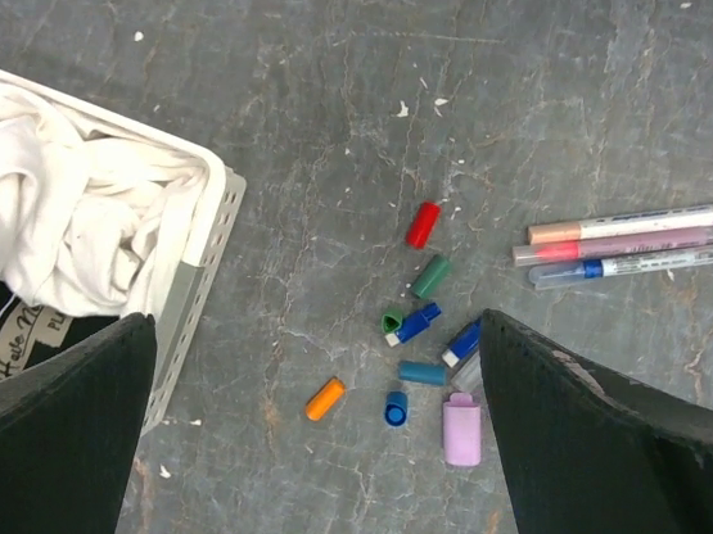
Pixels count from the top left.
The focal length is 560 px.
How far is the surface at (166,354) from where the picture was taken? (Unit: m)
0.318
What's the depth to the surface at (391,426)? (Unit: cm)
38.8
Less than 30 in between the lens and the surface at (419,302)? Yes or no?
yes
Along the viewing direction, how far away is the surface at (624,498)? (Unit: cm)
8.0
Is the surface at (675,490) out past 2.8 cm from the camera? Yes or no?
yes
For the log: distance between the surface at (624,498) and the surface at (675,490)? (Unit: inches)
0.5
